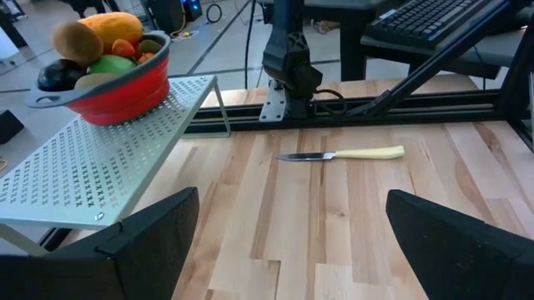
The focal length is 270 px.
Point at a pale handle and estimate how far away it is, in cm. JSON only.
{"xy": [392, 152], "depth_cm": 43.7}
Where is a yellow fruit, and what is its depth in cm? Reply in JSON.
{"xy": [113, 25], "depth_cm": 41.1}
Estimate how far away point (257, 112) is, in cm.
59.5
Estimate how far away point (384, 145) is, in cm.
46.9
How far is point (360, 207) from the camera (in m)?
0.385
